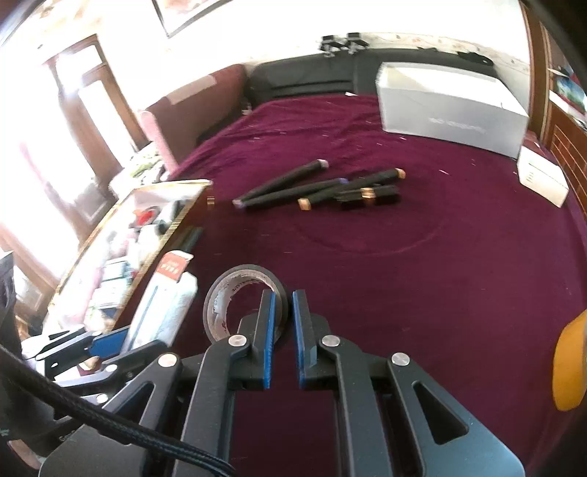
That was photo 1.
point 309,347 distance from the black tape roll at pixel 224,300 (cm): 7.8
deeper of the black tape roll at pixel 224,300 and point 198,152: point 198,152
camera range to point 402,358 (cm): 6.5
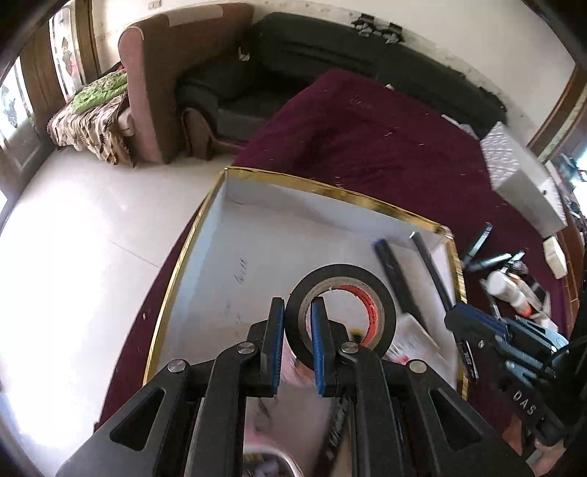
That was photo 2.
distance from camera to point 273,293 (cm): 16.1
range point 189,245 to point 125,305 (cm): 97.5
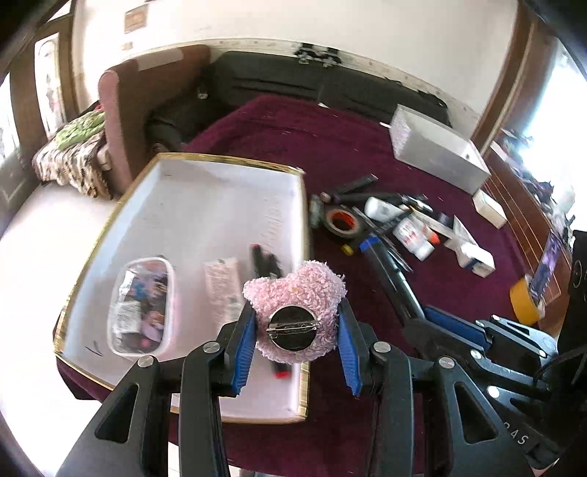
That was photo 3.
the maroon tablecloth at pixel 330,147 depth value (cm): 46.9
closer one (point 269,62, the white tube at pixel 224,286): white tube at pixel 224,286
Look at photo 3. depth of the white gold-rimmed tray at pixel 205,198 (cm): 29.4
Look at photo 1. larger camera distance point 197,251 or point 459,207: point 197,251
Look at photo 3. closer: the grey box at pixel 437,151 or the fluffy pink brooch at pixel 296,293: fluffy pink brooch
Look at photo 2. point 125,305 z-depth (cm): 76.8
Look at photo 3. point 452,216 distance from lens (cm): 40.7
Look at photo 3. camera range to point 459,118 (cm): 123.9
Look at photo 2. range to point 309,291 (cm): 11.5
